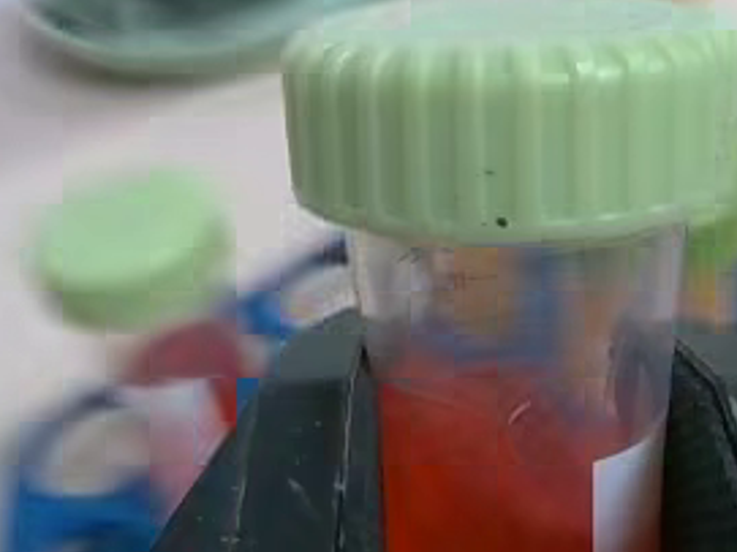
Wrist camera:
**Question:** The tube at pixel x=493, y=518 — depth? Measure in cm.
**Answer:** The tube at pixel x=493, y=518 sits about 8.0 centimeters away.

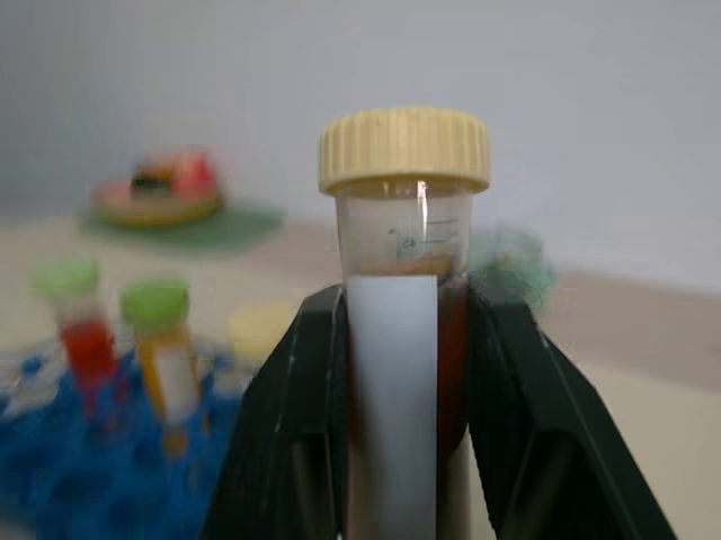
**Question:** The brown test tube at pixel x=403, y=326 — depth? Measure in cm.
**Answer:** The brown test tube at pixel x=403, y=326 sits about 7.5 centimeters away.

